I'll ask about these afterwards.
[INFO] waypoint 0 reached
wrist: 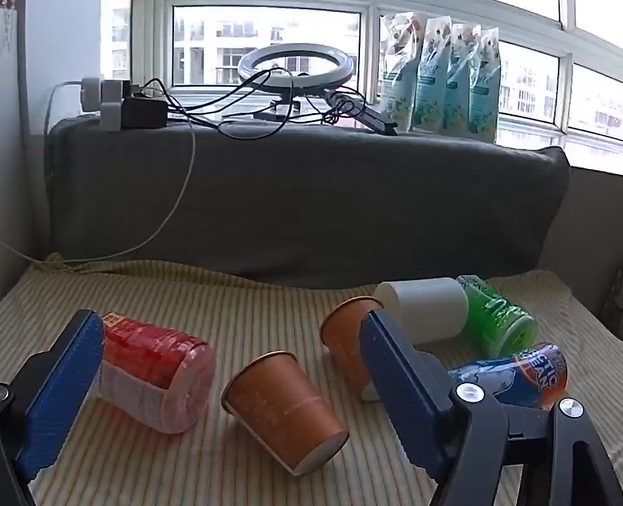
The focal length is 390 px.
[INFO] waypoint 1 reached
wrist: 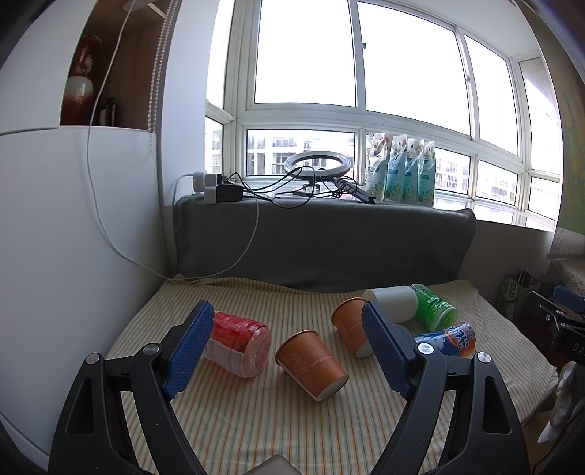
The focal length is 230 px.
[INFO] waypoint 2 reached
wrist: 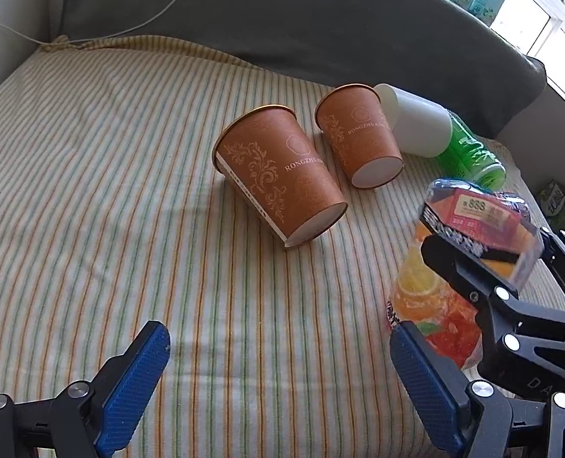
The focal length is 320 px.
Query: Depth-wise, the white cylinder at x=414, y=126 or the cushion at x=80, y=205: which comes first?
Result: cushion
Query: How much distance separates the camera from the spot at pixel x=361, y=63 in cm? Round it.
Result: 43
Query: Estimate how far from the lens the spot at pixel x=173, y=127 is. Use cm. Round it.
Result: 28
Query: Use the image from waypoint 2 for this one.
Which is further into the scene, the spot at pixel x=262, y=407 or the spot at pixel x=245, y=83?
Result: spot at pixel x=245, y=83
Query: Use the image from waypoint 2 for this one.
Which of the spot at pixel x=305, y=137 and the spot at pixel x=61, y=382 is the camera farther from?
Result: spot at pixel x=305, y=137
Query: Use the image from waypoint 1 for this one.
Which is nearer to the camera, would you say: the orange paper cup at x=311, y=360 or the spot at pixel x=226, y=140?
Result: orange paper cup at x=311, y=360
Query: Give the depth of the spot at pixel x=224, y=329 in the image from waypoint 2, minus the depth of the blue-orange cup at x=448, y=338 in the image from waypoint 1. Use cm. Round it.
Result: -7
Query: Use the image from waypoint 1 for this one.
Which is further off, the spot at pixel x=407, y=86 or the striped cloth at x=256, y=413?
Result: spot at pixel x=407, y=86
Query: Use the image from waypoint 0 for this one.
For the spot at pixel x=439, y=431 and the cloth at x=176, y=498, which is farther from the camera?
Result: cloth at x=176, y=498
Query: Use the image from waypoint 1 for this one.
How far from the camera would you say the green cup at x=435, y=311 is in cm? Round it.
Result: 33
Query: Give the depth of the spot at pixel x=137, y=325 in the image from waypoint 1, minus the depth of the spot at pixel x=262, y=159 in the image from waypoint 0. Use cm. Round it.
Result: -15
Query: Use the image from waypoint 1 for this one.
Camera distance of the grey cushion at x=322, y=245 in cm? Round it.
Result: 53
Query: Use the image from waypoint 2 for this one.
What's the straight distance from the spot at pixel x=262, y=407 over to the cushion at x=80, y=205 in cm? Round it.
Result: 18
